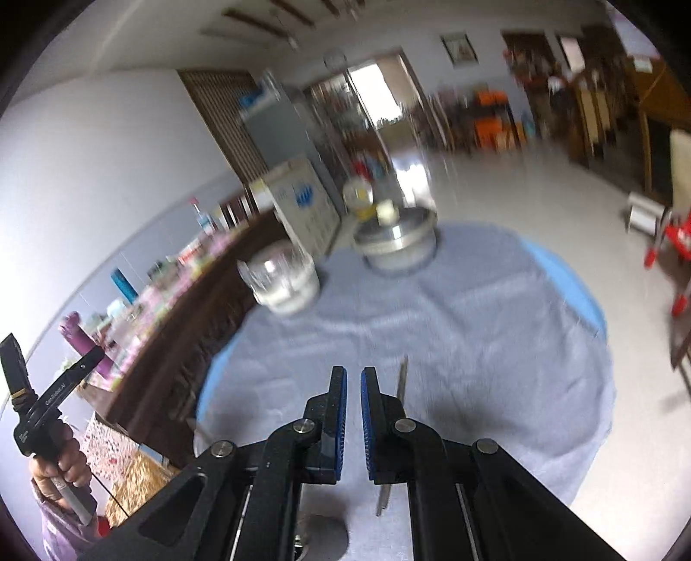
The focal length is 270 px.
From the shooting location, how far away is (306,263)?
25.80 inches

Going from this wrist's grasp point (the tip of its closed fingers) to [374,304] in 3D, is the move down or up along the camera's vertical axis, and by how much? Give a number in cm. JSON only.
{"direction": "up", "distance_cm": 3.7}

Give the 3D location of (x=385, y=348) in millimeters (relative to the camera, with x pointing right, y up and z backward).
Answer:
(64, -78, -467)

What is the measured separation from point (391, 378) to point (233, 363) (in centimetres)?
43.3

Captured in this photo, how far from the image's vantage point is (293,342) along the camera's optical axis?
1.966 feet

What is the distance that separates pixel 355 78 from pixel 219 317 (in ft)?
15.659

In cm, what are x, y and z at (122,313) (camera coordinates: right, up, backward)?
(-116.7, -4.4, -99.3)

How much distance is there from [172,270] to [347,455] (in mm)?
923

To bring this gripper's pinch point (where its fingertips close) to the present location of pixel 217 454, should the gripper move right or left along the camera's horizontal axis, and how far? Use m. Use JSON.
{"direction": "left", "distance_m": 0.041}

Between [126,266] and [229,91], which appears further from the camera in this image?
[229,91]

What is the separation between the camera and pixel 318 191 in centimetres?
248.2

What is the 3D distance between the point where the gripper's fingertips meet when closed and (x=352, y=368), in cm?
34.6

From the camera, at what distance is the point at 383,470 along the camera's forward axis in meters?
0.068

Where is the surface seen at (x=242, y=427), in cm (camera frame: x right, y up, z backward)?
(-21.5, -24.6, -46.0)

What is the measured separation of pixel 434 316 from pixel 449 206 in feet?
6.724

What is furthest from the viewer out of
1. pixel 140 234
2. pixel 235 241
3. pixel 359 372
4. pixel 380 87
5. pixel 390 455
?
pixel 380 87

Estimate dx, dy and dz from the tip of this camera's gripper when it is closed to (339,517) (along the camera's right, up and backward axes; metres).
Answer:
(-0.015, -0.246, -0.140)

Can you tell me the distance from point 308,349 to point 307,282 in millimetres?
173

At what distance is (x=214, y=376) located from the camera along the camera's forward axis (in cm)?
62.1

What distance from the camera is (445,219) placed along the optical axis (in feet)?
6.586

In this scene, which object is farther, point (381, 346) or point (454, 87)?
point (454, 87)

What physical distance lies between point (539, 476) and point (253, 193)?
77.01 inches

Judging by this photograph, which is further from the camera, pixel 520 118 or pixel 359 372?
pixel 520 118

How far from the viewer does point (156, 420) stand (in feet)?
1.501

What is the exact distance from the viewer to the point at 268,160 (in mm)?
2716

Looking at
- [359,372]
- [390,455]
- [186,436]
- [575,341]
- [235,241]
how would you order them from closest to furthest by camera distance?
[390,455] → [575,341] → [359,372] → [186,436] → [235,241]

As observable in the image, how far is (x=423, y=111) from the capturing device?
3605 millimetres
